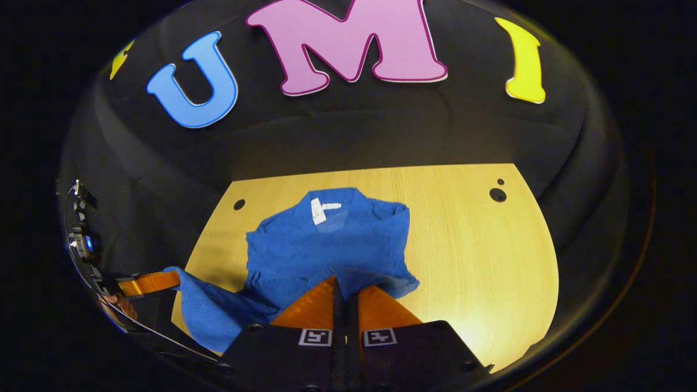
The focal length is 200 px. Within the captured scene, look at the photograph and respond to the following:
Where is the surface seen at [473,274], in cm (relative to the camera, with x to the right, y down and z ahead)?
(26.4, 18.4, 31.1)

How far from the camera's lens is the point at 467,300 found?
10.79 inches

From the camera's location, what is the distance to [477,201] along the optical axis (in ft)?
1.44

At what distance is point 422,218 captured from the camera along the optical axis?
1.471ft

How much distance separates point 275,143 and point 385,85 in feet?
1.20

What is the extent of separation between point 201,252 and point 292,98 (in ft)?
2.17

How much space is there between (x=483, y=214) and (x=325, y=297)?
0.47m

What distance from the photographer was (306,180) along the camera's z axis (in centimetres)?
65.8

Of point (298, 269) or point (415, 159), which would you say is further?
point (415, 159)

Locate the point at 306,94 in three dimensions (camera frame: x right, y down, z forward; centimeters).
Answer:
(-9.4, -26.8, 38.2)

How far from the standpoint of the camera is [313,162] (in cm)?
61.6

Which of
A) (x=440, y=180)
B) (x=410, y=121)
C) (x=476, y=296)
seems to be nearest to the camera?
(x=476, y=296)

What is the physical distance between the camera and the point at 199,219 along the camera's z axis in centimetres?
78.1

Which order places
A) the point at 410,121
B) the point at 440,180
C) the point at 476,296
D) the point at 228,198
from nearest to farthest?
1. the point at 476,296
2. the point at 410,121
3. the point at 440,180
4. the point at 228,198

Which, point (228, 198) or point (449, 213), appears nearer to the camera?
point (449, 213)

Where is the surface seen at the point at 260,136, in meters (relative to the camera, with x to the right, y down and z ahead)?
(-0.261, -0.203, 0.506)

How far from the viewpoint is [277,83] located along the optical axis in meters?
0.35

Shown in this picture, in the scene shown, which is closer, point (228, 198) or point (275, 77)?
point (275, 77)

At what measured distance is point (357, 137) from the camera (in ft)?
1.64

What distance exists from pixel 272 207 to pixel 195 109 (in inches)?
17.63

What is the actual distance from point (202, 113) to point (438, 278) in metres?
0.77

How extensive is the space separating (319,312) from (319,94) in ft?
1.48

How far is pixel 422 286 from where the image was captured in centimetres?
32.9
